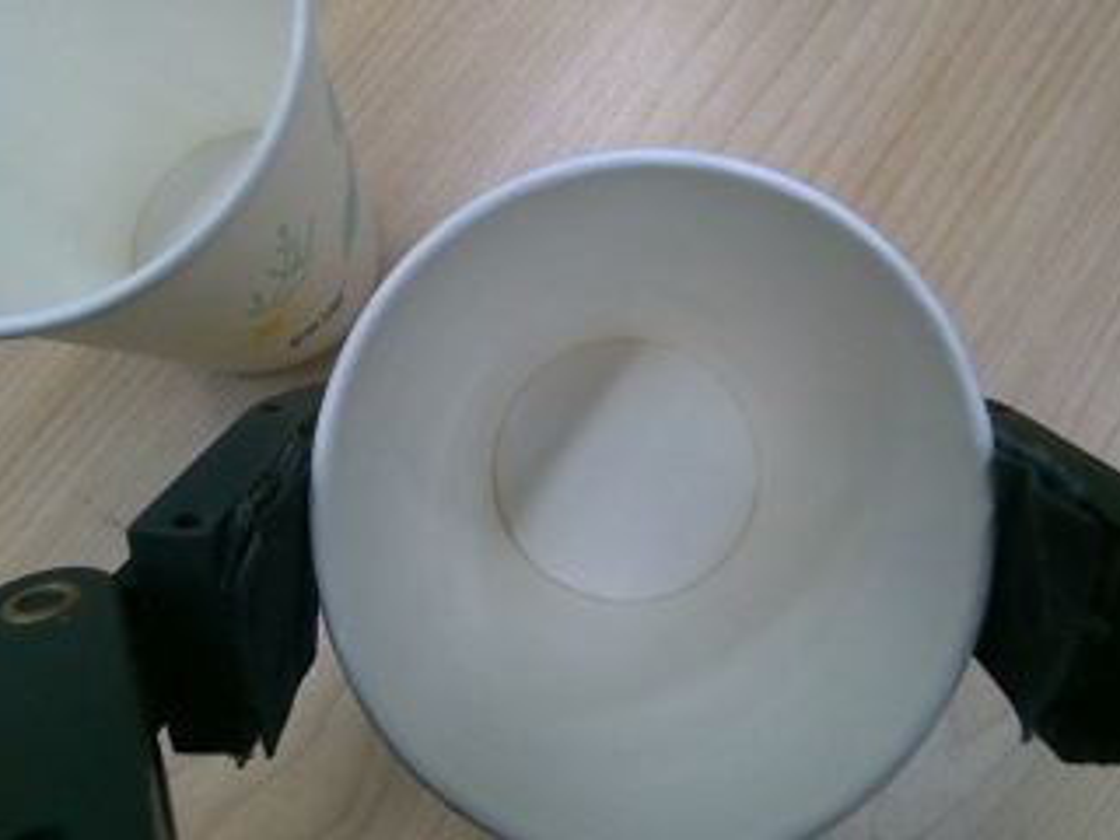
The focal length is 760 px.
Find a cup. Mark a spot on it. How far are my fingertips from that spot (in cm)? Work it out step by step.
Where the fingertips would meet: pixel (610, 433), depth ≈ 11.2 cm
Cup: pixel (652, 488), depth ≈ 14.0 cm
Forward = object depth - fingertip depth = 14.0 - 11.2 = 2.8 cm
Right of the fingertips ≈ 1.0 cm
Down from the fingertips ≈ 1.0 cm
Distance = √(forward² + right² + down²) = √(2.8² + 1.0² + 1.0²) = 3.1 cm
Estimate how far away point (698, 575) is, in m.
0.134
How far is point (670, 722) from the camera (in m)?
0.093
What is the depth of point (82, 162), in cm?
14.6
